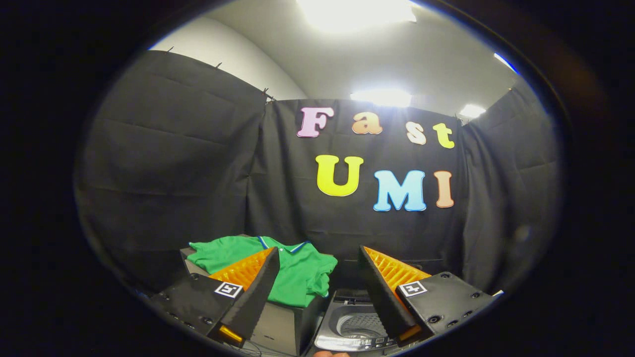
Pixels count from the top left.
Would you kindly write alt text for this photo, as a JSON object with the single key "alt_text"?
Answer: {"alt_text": "Fisheye view of a green shirt beside a gripper with orange fingers, with colourful letters reading Fast UMI behind."}
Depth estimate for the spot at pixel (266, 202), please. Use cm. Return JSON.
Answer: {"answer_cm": 103.0}
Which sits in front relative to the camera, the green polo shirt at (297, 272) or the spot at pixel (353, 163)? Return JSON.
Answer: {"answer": "green polo shirt at (297, 272)"}
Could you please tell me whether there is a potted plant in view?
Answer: No, there is no potted plant in view.
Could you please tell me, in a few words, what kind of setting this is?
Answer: Indoors, surrounded by black curtains
